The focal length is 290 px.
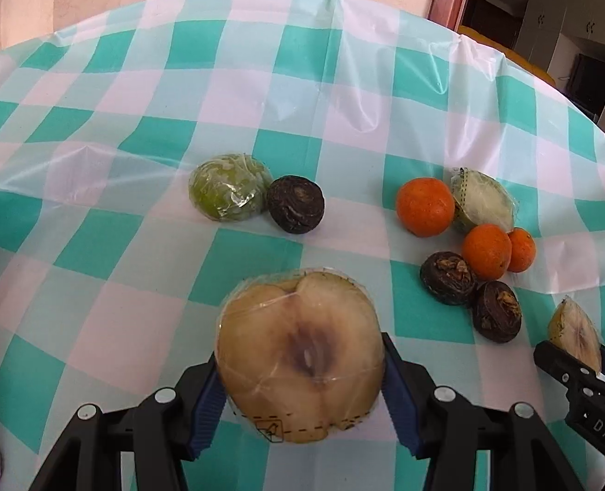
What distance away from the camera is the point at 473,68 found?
192mm

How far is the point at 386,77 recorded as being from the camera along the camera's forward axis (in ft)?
0.684

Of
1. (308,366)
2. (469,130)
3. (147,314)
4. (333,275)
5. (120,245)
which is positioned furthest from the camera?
(469,130)

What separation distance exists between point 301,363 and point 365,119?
0.205m

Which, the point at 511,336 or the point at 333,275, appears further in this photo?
the point at 511,336

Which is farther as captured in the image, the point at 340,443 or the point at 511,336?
the point at 511,336

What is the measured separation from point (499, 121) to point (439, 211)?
131 mm

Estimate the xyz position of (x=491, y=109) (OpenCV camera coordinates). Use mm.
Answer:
(170, -128, 198)

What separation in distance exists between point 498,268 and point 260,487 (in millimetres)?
194

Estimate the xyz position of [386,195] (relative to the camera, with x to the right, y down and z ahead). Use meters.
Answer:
(0.067, -0.041, 0.221)

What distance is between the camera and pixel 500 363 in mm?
137

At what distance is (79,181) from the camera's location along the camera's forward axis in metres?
0.171

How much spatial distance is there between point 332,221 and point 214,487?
0.578 feet

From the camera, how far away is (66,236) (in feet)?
0.523

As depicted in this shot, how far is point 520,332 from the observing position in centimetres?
15.5

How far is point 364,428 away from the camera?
0.356 feet

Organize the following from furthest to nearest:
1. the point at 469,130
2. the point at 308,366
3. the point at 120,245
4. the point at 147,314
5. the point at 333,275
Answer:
the point at 469,130 → the point at 120,245 → the point at 147,314 → the point at 333,275 → the point at 308,366

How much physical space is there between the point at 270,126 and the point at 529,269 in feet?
0.850

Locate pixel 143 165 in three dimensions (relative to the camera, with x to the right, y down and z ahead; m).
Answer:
(-0.126, -0.066, 0.196)

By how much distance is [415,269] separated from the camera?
18.2 cm

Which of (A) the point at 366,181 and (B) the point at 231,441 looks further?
(A) the point at 366,181

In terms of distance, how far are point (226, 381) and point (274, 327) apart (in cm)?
2.6

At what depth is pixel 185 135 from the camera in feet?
0.711
